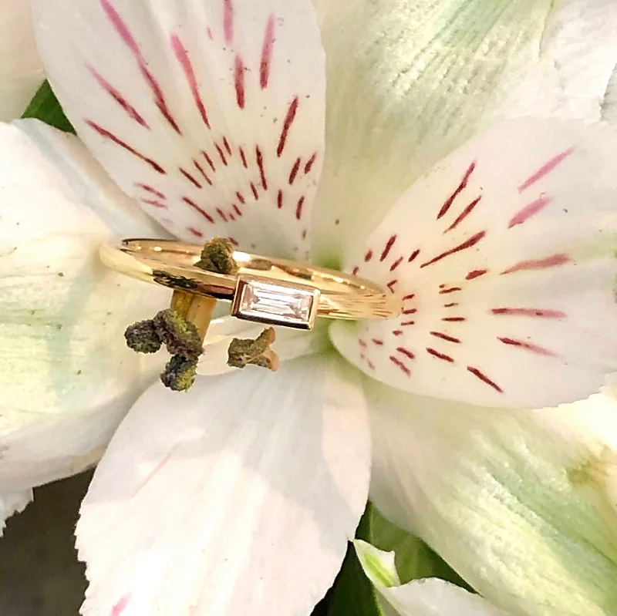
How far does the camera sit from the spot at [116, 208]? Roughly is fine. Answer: 9 cm.
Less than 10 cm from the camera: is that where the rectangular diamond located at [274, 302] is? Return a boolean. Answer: True
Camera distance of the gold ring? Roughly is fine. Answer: 8 cm.
